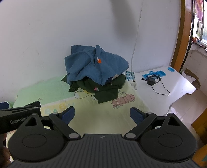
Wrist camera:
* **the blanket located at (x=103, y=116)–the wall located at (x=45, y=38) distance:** 21.1 inches
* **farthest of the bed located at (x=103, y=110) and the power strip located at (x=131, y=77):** the power strip
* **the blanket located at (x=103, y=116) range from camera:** 14.7 inches
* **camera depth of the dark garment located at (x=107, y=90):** 18.4 inches
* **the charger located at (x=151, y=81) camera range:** 27.0 inches
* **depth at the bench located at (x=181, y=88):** 25.7 inches
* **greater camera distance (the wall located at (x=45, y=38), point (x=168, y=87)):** point (x=168, y=87)
